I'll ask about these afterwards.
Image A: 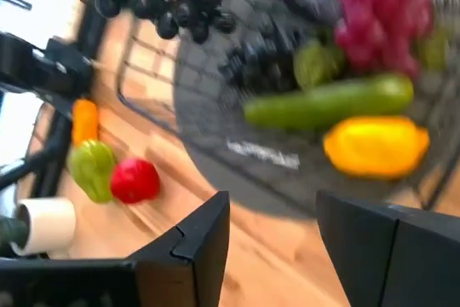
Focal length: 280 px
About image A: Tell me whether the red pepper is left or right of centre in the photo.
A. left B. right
A.
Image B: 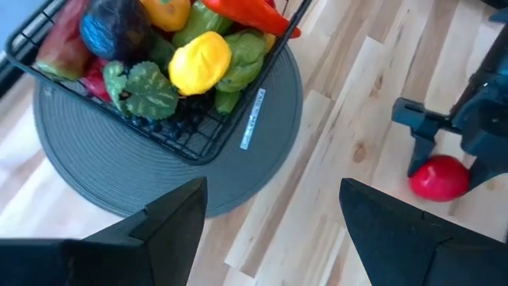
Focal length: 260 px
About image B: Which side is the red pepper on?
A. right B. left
B.
